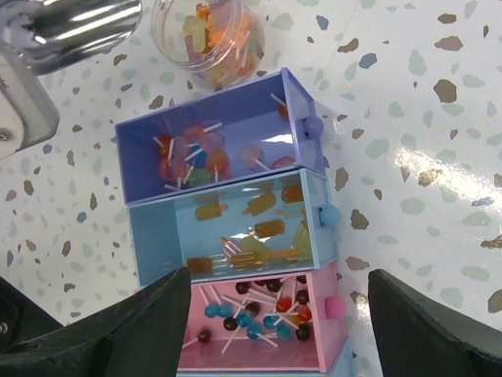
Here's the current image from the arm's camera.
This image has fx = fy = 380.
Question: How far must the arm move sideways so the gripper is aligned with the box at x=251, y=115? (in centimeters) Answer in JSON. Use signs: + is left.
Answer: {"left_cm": 2.8}

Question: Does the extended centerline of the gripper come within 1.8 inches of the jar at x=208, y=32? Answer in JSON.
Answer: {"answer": false}

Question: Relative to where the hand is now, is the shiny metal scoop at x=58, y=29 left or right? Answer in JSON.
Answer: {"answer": "left"}

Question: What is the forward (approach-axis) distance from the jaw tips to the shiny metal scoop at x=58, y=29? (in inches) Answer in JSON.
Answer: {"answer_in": 8.1}

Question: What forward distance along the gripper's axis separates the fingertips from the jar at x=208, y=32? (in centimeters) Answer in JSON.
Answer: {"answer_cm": 27.3}

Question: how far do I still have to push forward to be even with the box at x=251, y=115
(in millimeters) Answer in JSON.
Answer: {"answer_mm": 230}

